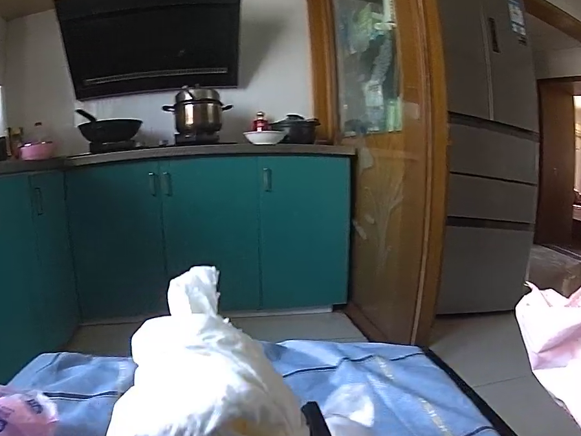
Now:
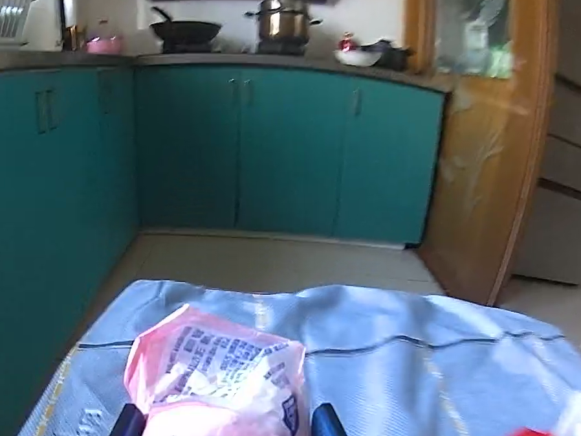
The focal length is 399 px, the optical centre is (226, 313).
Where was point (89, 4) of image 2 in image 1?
[26, 105]
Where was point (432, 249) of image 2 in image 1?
[358, 306]
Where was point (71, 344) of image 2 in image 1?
hidden
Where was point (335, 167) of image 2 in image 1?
[254, 243]
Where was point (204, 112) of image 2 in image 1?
[128, 206]
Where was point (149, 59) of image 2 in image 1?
[77, 159]
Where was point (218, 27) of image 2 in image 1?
[139, 123]
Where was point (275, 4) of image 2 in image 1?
[188, 96]
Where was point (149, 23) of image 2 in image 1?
[77, 123]
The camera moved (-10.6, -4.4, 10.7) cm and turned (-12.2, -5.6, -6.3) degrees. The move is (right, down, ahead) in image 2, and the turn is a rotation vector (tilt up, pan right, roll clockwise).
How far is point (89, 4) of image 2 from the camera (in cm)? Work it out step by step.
Match in image 1: (26, 105)
Lens distortion: too large to triangulate
Depth ~ 153.3 cm
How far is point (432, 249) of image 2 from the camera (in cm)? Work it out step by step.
Match in image 1: (358, 306)
Lens distortion: too large to triangulate
Depth ~ 158.5 cm
